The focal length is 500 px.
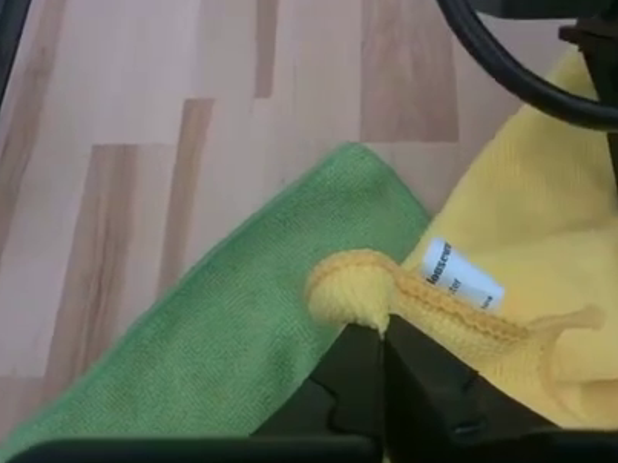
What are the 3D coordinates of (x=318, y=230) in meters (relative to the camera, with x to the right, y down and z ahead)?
(0.004, 0.000, 0.219)

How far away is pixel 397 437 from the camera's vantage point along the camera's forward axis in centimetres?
8.2

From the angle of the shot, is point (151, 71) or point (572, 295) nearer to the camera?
point (572, 295)

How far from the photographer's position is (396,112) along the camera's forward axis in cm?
23.7

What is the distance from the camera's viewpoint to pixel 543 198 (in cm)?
19.9

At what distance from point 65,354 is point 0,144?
4.58 inches

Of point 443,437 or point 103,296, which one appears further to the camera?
point 103,296

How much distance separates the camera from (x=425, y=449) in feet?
0.222

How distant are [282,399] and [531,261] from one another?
0.355ft

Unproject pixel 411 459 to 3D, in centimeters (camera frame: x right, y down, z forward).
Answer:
(1.6, 3.5, 7.5)

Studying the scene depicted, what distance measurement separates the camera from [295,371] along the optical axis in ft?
0.643

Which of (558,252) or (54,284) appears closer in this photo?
(558,252)

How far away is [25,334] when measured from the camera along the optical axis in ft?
0.707

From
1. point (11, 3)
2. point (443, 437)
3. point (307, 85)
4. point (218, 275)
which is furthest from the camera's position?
point (11, 3)

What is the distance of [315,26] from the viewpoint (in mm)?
260

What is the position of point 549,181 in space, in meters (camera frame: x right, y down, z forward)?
(0.099, -0.020, 0.201)

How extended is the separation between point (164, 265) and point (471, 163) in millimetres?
144

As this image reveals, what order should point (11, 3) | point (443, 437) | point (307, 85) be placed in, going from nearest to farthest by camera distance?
point (443, 437) < point (307, 85) < point (11, 3)

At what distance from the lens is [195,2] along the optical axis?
274mm

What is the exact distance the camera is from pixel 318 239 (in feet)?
0.711

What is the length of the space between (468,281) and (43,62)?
25.4cm

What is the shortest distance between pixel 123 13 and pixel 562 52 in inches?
9.02

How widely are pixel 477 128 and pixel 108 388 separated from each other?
19.7cm
